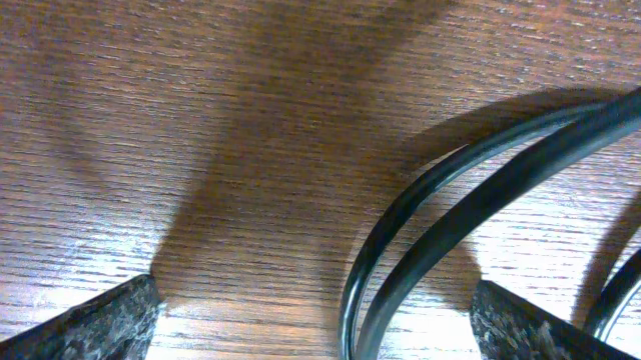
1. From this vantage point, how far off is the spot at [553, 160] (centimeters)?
7.0
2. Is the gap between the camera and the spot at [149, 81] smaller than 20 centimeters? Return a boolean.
True
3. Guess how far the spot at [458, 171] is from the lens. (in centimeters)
8.4
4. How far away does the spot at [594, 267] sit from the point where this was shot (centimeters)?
9.4
